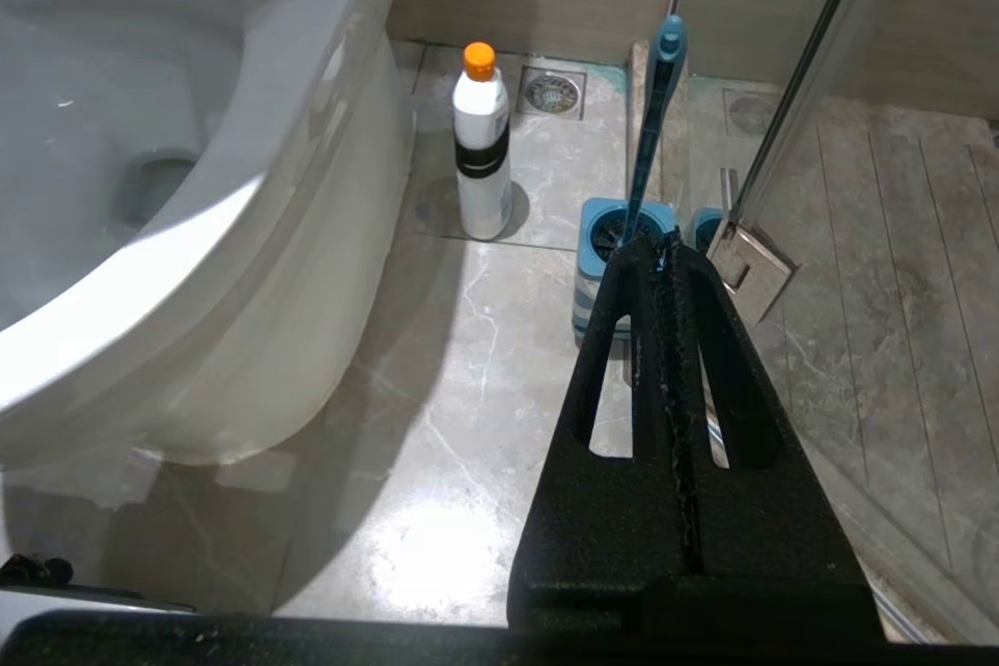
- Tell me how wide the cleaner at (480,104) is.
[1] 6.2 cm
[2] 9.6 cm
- [1] 6.2 cm
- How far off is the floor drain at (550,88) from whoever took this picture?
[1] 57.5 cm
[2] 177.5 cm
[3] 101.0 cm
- [3] 101.0 cm
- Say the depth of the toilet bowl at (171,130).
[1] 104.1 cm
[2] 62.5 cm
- [2] 62.5 cm
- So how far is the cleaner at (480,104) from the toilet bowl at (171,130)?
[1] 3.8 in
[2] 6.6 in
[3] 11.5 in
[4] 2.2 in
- [3] 11.5 in
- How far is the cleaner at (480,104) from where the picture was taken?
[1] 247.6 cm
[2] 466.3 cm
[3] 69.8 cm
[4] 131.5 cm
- [3] 69.8 cm
